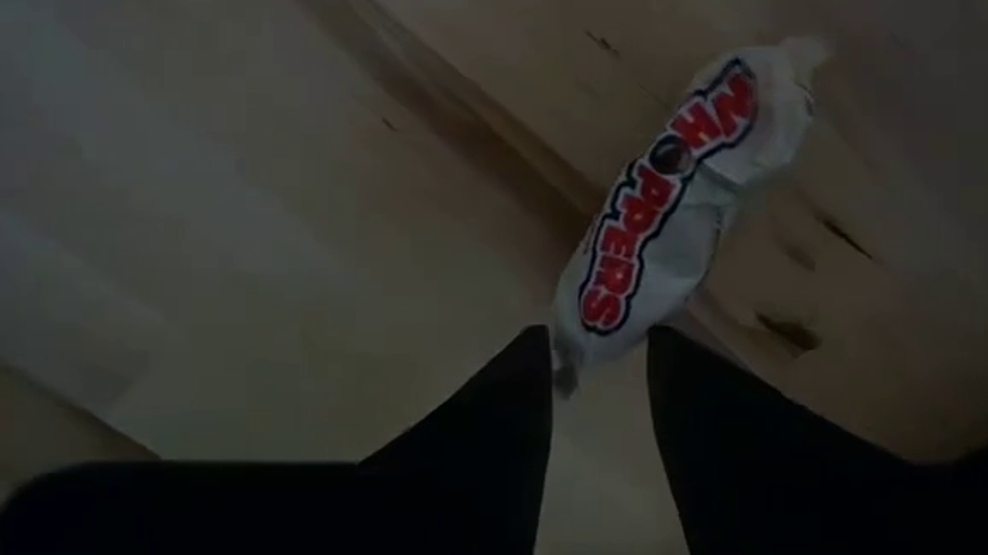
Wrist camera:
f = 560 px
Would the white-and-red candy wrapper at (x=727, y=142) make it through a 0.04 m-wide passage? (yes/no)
Yes
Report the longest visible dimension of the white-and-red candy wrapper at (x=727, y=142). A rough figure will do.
0.08 m
